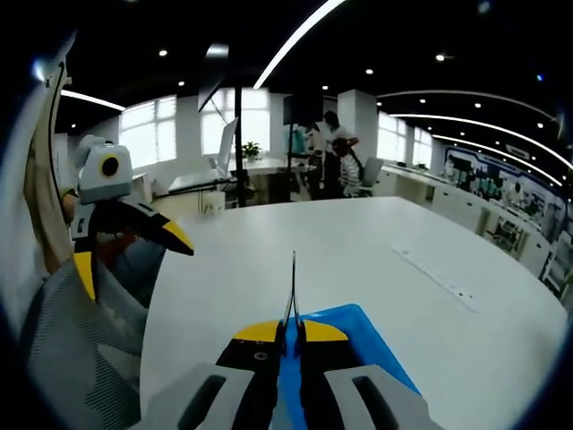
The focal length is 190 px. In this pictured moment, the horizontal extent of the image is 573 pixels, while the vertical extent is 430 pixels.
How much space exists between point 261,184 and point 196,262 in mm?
2649

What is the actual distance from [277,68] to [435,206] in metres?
3.60

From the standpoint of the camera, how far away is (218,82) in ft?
1.58

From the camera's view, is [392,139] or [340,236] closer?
[340,236]

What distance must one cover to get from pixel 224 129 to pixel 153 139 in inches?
143.49

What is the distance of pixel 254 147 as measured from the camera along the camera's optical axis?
284.2cm

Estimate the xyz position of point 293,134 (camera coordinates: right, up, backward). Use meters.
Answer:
(0.045, 0.949, -1.707)

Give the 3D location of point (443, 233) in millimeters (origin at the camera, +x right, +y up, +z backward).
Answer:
(609, -11, -560)

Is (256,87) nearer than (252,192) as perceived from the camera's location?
No

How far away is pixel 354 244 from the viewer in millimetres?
483

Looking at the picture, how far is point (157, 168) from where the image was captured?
3289 mm

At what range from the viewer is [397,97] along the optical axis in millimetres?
2999

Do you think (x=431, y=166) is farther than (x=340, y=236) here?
Yes

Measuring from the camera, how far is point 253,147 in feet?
9.25

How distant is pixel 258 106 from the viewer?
3.54 meters

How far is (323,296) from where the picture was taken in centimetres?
31.0

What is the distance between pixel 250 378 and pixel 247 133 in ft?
14.32

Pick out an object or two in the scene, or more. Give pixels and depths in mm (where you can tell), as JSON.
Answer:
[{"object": "tweezers", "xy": [294, 285]}, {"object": "container", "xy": [363, 335], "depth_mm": 197}]
